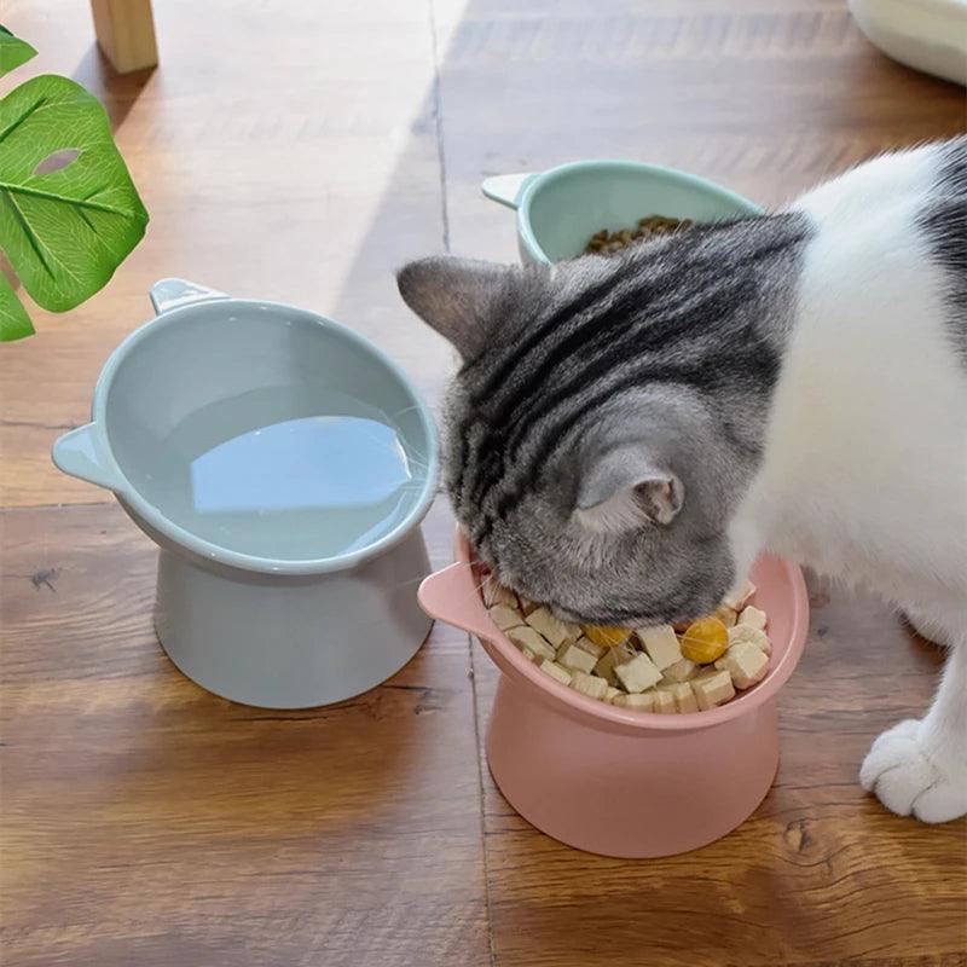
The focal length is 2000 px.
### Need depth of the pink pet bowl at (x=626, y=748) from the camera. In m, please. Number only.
0.766

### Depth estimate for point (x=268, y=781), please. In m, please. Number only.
0.816

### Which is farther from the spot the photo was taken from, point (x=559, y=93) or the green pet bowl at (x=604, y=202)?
point (x=559, y=93)

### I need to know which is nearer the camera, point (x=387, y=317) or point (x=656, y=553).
point (x=656, y=553)

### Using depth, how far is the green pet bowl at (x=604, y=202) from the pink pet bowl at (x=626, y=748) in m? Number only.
0.302

